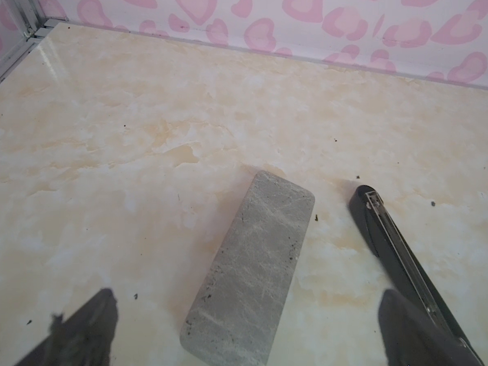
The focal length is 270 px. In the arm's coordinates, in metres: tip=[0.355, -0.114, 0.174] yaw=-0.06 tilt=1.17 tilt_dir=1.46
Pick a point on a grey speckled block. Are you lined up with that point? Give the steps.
Grey speckled block: at (253, 276)
Spot straight below the gripper: (219, 352)
Gap right in the image ≈ 0.025 m
Gap up in the image ≈ 0.048 m
Image right, in the arm's axes = (cos(yaw), sin(yaw)) = (cos(-0.06), sin(-0.06)) = (0.998, -0.060)
Image up, in the arm's axes = (-sin(yaw), cos(yaw)) = (0.060, 0.998)
Move = gap right · image right + gap up · image up = 0.025 · (0.998, -0.060) + 0.048 · (0.060, 0.998) = (0.028, 0.046) m
Target = tip + move = (0.355, -0.114) + (0.028, 0.046) = (0.383, -0.068) m
Distance to move = √(0.028² + 0.046²) = 0.054 m
Lined up (within 0.02 m)? 0.054 ≥ 0.02, so no
